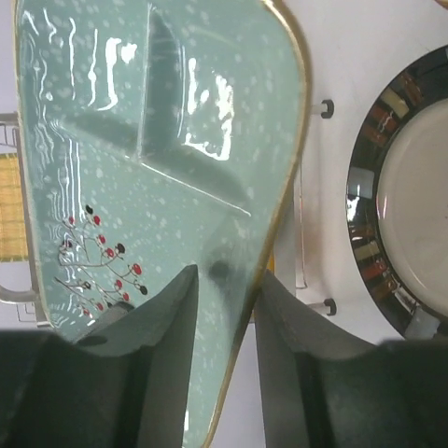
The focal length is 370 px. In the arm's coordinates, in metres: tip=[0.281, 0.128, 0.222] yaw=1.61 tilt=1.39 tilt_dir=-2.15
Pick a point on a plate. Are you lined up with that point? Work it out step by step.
Plate: at (436, 204)
Where the gripper would land if lowered vertically: right of the image
Offset right in the image ≈ -0.097 m
Offset up in the image ≈ 0.000 m
Image right, in the arm's axes = (cos(yaw), sin(yaw)) = (cos(1.61), sin(1.61)) = (-0.039, 0.999)
Image up, in the arm's axes = (-sin(yaw), cos(yaw)) = (-0.999, -0.039)
Move = offset right * image right + offset up * image up = -0.097 * (-0.039, 0.999) + 0.000 * (-0.999, -0.039) = (0.004, -0.097) m
New position = tip + move = (0.281, 0.128) + (0.004, -0.097) = (0.285, 0.031) m
Length of the move = sqrt(0.004^2 + (-0.097)^2) = 0.097 m
Lined up (within 0.02 m)? 0.097 >= 0.02, so no
